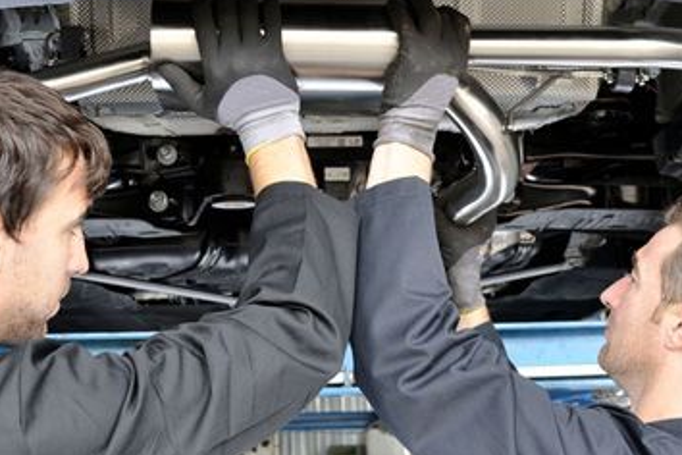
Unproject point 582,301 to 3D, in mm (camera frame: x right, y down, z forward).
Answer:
(543, 166, 2725)

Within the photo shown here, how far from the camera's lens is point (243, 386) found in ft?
3.76

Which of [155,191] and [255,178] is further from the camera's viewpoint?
[155,191]

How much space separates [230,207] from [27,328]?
3.14 feet

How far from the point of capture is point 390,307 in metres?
1.29

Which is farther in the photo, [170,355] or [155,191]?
[155,191]

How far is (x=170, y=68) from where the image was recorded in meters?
1.39

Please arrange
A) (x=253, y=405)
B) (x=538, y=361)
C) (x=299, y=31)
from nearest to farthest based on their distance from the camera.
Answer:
1. (x=253, y=405)
2. (x=299, y=31)
3. (x=538, y=361)

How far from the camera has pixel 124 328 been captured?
264cm

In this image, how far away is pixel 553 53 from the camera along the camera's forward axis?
4.70 feet

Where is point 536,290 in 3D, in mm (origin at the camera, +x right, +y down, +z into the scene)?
(425, 136, 2638)

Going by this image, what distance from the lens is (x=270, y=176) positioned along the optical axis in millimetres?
1335

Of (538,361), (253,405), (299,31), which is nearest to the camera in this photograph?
(253,405)

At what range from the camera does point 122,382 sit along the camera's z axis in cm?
111

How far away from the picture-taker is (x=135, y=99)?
5.50 feet

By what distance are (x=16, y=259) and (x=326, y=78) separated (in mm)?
424

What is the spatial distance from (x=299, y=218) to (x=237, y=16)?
258 mm

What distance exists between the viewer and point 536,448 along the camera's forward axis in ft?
4.25

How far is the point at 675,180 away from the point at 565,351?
368 millimetres

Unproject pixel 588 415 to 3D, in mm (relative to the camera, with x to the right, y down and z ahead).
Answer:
(279, 211, 1373)

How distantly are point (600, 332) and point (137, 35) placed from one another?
98 centimetres

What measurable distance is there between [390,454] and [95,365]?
7380mm

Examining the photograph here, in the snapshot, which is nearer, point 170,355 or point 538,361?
point 170,355
